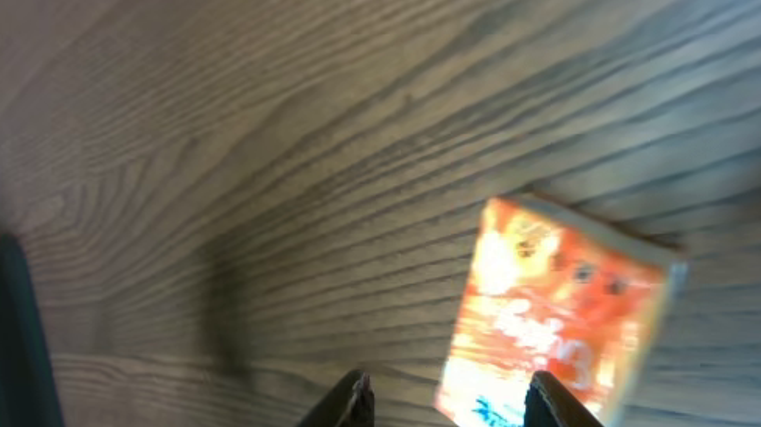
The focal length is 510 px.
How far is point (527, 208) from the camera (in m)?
0.164
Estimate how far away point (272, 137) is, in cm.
23.0
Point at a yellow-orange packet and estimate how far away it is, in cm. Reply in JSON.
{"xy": [569, 285], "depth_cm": 14.0}
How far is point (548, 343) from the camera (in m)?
0.145
